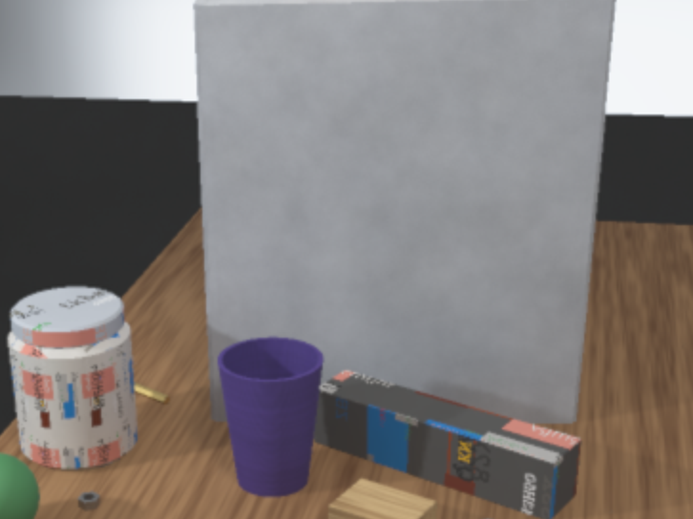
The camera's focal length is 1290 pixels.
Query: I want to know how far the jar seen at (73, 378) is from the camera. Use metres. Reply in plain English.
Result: 0.844 m from the camera.
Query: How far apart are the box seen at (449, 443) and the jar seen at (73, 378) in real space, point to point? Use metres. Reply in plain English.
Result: Around 0.254 m, point to point.
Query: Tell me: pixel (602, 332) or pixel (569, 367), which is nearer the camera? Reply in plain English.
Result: Looks like pixel (569, 367).
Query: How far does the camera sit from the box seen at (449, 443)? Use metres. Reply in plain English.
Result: Estimated at 0.849 m.
